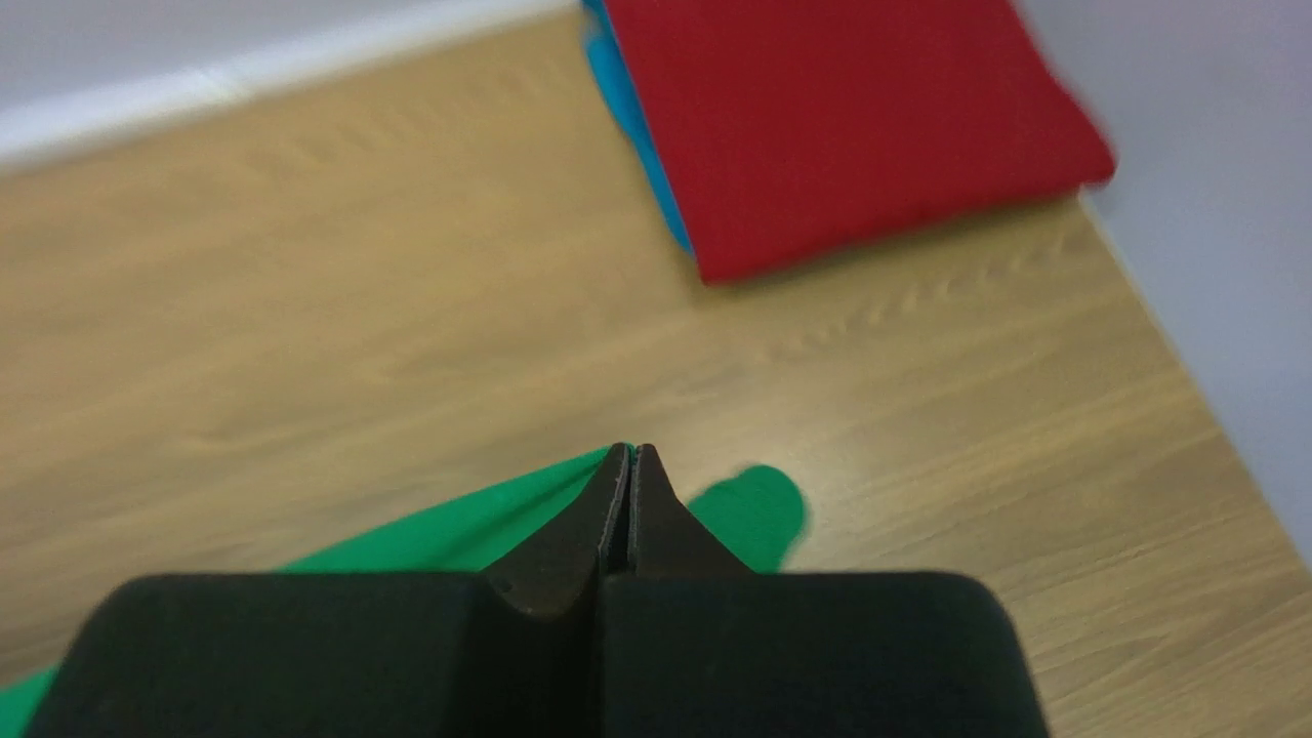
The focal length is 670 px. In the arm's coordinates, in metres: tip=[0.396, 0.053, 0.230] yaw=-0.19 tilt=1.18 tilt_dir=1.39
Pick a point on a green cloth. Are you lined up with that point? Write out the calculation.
Green cloth: pixel (457, 534)
Where the gripper would land if it went straight down: (668, 538)
Gap right in the image ≈ -0.113 m
Gap up in the image ≈ 0.003 m
Image right, in the arm's axes = (cos(yaw), sin(yaw)) = (cos(-0.19), sin(-0.19)) = (0.982, -0.189)
Image up, in the arm's axes = (-sin(yaw), cos(yaw)) = (0.189, 0.982)
Move = gap right × image right + gap up × image up = -0.113 × (0.982, -0.189) + 0.003 × (0.189, 0.982) = (-0.110, 0.024) m
Target = tip + move = (0.396, 0.053) + (-0.110, 0.024) = (0.286, 0.077) m
Distance to move = √((-0.110)² + 0.024²) = 0.113 m
Lined up (within 0.02 m)? 0.113 ≥ 0.02, so no
